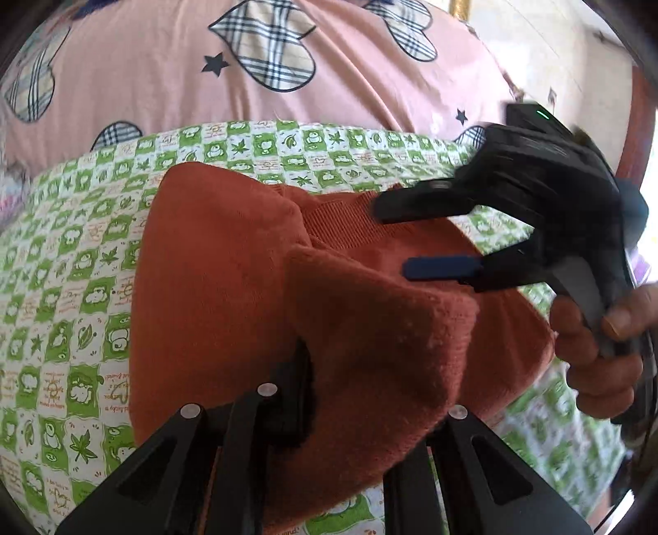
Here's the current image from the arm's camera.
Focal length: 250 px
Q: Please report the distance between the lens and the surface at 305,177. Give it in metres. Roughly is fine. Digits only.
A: 0.34
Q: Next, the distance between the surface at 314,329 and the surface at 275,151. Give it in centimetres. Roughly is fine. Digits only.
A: 35
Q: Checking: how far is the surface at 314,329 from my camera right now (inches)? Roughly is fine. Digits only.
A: 4
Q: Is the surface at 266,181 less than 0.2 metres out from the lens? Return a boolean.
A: false
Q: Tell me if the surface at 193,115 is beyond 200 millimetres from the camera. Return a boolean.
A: true
